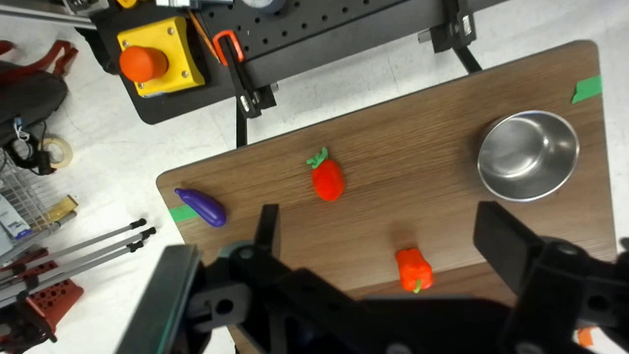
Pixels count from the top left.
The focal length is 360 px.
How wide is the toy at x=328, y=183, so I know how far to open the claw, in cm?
Roughly 4.1 centimeters.
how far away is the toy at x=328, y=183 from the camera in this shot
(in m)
Roughly 0.479 meters.
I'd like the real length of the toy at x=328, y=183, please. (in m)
Roughly 0.066 meters.
